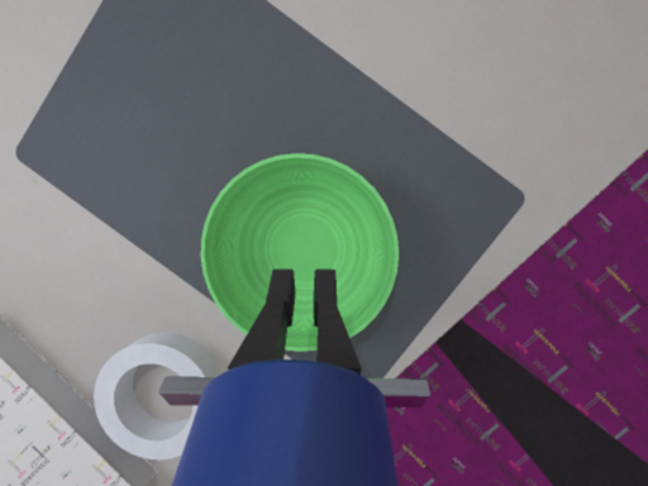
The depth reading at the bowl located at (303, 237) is 25.1 cm.
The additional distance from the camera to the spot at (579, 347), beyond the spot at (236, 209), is 72.8 cm.
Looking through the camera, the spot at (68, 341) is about 27.5 cm away.
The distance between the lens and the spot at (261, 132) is 25.0 cm.
